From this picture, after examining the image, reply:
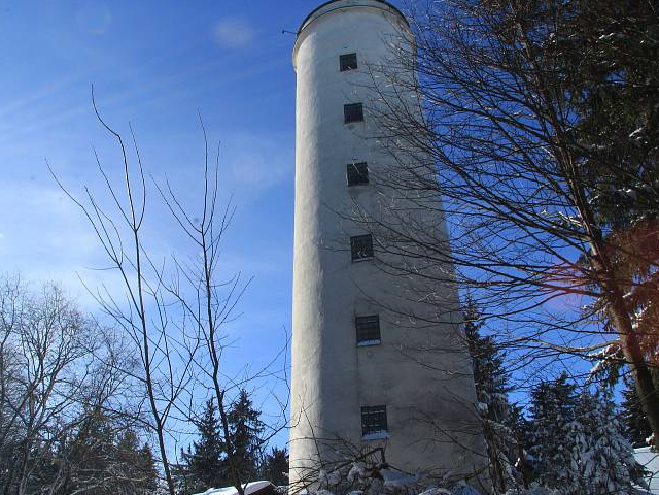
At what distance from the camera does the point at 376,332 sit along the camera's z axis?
12.4 meters

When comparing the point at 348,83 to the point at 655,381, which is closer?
the point at 655,381

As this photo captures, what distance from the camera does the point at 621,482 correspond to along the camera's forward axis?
219 inches

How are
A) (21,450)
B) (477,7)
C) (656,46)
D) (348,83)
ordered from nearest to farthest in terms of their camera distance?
(656,46)
(477,7)
(21,450)
(348,83)

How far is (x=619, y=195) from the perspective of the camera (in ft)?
18.0

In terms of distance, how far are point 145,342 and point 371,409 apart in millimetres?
8250

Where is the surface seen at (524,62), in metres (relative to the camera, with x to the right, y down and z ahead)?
(1.96, -1.87, 5.24)

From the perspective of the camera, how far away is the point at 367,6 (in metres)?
17.2

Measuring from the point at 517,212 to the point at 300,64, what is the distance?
1411cm

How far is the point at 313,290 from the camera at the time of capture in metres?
13.2

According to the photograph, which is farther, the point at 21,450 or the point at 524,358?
the point at 21,450

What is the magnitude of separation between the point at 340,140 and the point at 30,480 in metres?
12.3

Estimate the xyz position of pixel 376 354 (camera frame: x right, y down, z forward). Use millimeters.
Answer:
(1100, 2533, 11960)

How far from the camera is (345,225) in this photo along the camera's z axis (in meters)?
13.4

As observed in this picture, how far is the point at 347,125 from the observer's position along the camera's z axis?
14.9 metres

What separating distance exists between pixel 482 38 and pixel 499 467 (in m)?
4.40

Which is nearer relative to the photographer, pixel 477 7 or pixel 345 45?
pixel 477 7

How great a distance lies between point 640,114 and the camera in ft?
20.3

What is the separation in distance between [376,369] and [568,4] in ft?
28.0

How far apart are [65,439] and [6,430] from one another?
4.64 feet

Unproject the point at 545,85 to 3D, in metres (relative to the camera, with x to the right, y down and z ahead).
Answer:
(2.08, -1.57, 5.03)

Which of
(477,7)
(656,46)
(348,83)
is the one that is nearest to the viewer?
(656,46)

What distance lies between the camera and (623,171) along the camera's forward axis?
403 cm
